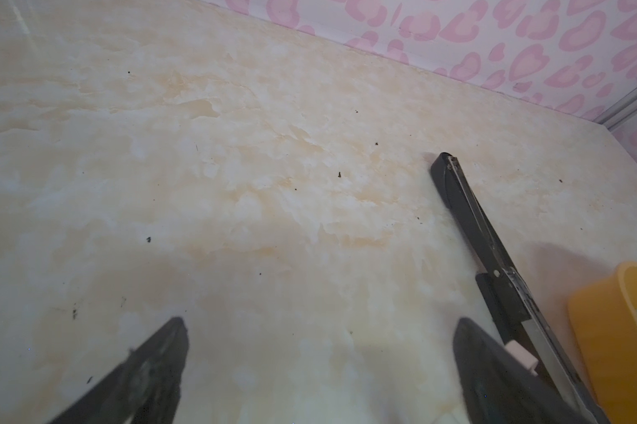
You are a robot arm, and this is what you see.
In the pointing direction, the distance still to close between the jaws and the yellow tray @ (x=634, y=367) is 74 mm.
